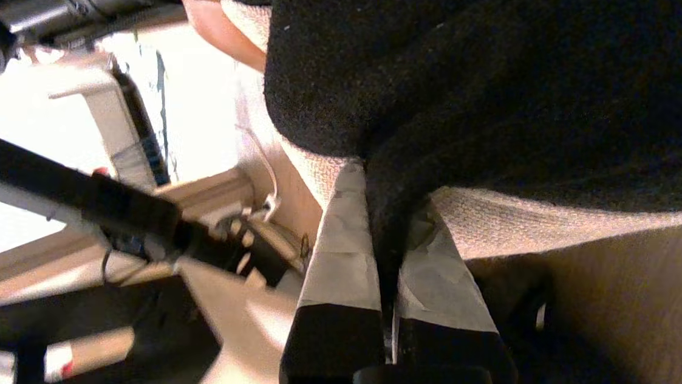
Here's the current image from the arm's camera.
Are the camera and the spot at [120, 243] less than 100 centimeters apart? Return a boolean.
True
From where this photo was taken, how far away is the spot at [579, 316]? Tell me briefly.
About 56 centimeters.
Is it the case that the spot at [253, 117] lies farther from the camera than the spot at [596, 329]? Return a boolean.
True
Find out if the spot at [560, 306] is farther than 40 centimeters from the camera
Return a boolean.
True
Distance of the spot at [629, 307] from the lens? Tell me briefly.
Somewhere near 51 centimeters.
what is distance of the spot at [605, 260] to the camera
Answer in a sentence.
It's 52 centimeters away.
